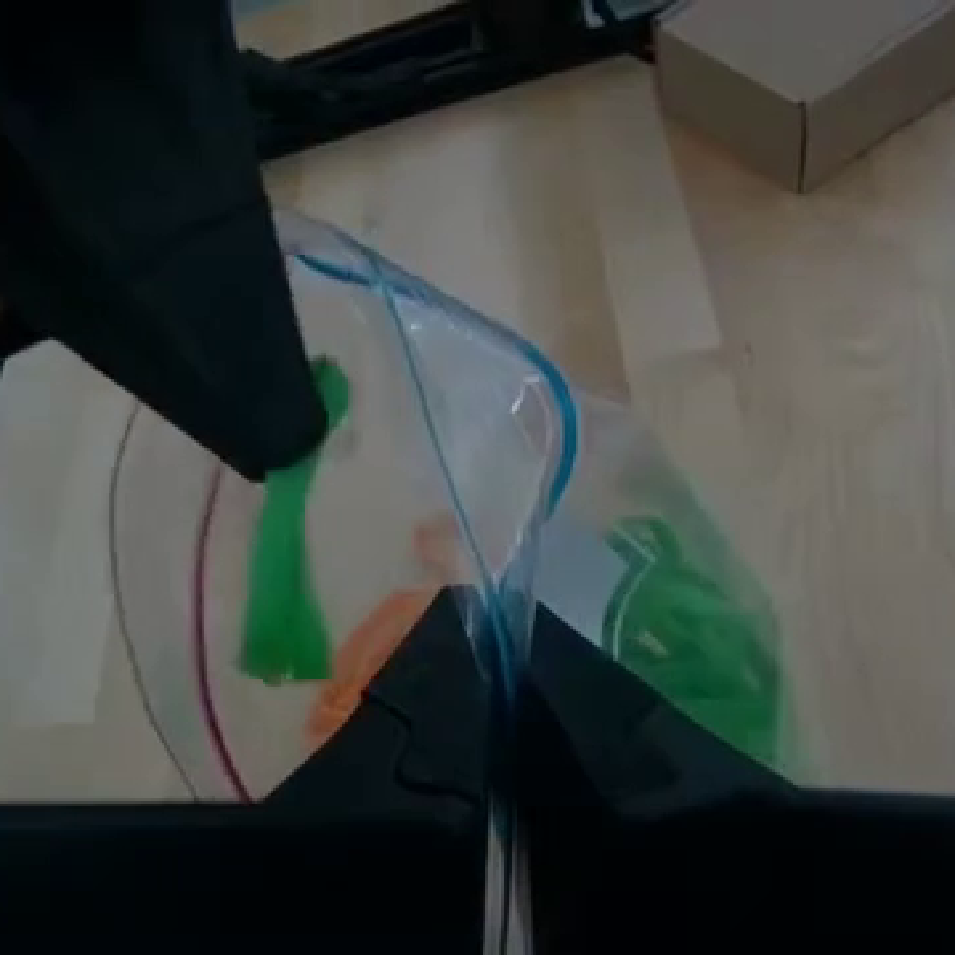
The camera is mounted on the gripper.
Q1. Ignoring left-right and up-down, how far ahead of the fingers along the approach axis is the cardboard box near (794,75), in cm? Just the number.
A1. 32.1

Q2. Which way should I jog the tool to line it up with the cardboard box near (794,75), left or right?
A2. right

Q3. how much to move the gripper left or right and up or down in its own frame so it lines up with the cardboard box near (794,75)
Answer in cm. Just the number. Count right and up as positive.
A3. [16.6, 9.2]

